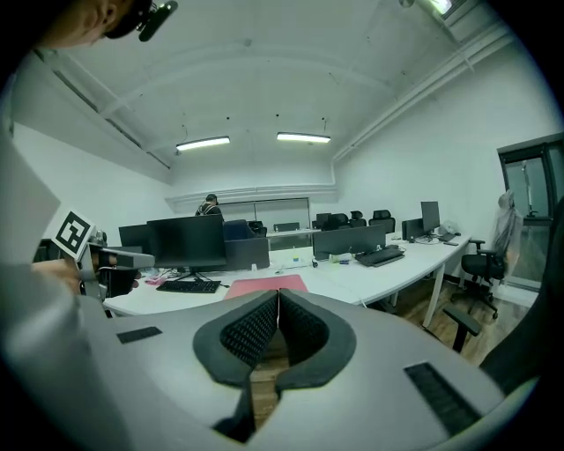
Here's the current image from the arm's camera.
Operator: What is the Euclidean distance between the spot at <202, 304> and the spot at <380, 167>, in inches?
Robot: approximately 140 in
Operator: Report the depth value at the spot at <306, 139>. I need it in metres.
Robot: approximately 2.54 m
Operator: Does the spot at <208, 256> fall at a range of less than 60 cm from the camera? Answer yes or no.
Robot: no
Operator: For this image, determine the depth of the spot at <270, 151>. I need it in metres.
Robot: approximately 3.82 m
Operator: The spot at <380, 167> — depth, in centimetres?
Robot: approximately 238 cm
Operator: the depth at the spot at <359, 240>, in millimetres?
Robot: approximately 1099 mm
